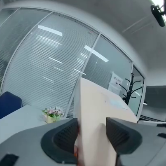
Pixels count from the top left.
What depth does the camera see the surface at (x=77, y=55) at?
About 90.1 cm from the camera.
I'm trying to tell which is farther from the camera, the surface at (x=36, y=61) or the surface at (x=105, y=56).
The surface at (x=105, y=56) is further away.
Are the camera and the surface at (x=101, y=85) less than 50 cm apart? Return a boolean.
False
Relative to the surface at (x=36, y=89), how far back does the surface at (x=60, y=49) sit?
That's about 11.4 cm.
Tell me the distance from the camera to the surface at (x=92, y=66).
I'd estimate 96.3 cm.
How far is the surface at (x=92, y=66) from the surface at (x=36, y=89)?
87.3 cm
